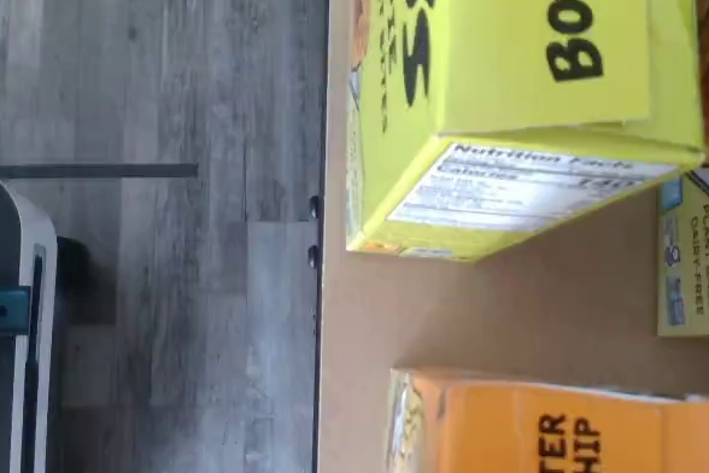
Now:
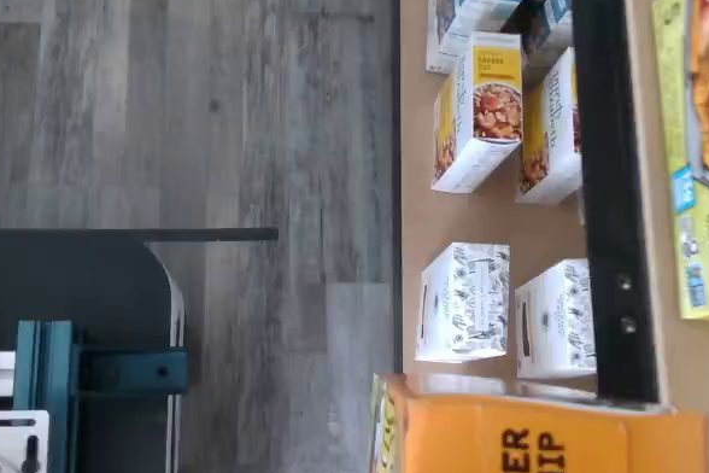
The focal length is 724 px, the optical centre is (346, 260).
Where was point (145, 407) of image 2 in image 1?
out of view
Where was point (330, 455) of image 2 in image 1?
[248, 398]
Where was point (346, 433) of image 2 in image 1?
[265, 376]
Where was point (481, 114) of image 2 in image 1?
hidden
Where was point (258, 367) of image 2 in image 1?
[175, 308]
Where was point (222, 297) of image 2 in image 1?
[138, 236]
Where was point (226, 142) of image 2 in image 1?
[144, 73]
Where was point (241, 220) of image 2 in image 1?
[160, 155]
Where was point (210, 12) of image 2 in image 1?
out of view
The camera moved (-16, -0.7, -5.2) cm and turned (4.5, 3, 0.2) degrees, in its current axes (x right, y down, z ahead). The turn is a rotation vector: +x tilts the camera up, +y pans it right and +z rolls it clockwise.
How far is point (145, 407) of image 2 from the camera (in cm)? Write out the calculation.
In image 1: out of view, so can't triangulate
Depth by eye ~ 67.1 cm
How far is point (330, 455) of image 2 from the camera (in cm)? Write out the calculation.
In image 1: (248, 398)
Lens distortion: small
With the camera's turn undone = (248, 398) rotated by (-4.5, -3, -0.2) degrees = (207, 460)
Parallax in x = 207 - 330 = -123 px
Pixels from centre = 207 - 346 = -139 px
Depth = (focal length * move right - pixels from centre * move ahead) / parallax = (724 * (-16) - (-139) * (-5.2)) / (-123) = (-11584 - 722.8) / (-123) = -12306.8 / (-123) = 100.1 cm
